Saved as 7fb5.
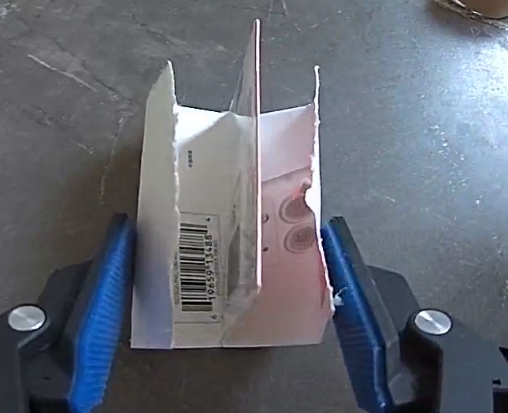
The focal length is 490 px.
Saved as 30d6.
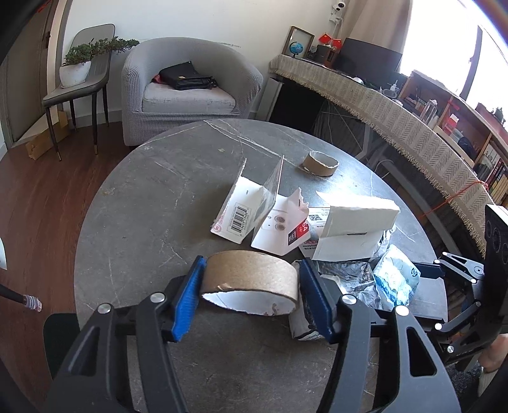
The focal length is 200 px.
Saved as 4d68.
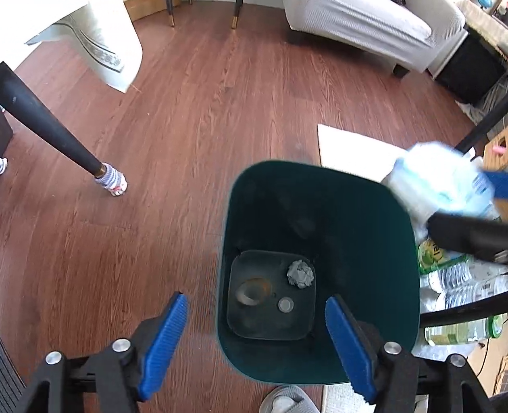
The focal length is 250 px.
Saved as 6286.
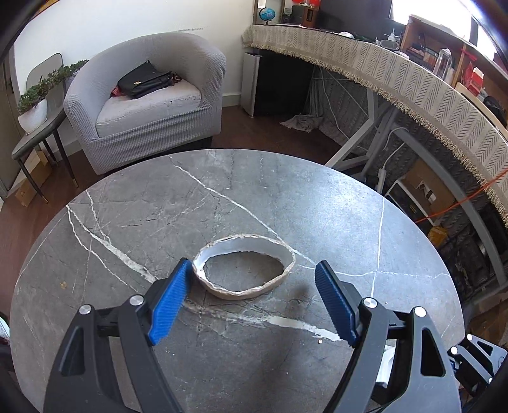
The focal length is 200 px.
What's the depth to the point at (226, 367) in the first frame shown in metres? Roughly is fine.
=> That's 0.13 m.
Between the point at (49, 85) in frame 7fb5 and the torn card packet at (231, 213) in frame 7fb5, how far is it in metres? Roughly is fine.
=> Roughly 0.08 m.
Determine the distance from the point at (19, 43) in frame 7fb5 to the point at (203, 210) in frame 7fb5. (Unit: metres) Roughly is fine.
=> Best guess: 0.10 m.
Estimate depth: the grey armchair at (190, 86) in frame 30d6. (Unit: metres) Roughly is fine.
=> Roughly 0.87 m from the viewpoint.
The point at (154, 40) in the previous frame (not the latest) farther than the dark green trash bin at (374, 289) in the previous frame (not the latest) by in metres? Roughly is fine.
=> 0.53 m, approximately.
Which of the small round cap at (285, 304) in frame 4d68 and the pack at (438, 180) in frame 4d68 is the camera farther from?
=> The small round cap is further away.
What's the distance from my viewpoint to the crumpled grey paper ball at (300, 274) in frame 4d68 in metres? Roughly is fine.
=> The camera is 0.46 m from the crumpled grey paper ball at (300, 274) in frame 4d68.
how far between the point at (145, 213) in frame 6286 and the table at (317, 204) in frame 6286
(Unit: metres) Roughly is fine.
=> Roughly 0.15 m.
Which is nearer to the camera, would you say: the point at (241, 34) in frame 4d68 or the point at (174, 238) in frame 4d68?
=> Pretty sure it's the point at (174, 238) in frame 4d68.
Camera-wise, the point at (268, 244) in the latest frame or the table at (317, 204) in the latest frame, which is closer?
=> That's the point at (268, 244) in the latest frame.
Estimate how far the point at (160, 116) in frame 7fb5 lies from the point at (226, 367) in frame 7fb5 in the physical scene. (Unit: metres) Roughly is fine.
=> About 0.07 m, straight-line.
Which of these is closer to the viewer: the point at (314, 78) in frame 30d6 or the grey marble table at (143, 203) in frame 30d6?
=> The grey marble table at (143, 203) in frame 30d6 is nearer the lens.
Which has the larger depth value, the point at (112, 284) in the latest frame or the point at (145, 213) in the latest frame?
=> The point at (145, 213) in the latest frame is further.
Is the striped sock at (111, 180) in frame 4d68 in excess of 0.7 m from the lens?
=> No
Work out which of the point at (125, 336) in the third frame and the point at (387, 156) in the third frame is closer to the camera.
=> The point at (125, 336) in the third frame is nearer the lens.
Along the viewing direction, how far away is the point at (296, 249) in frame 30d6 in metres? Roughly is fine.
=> Estimated at 0.16 m.
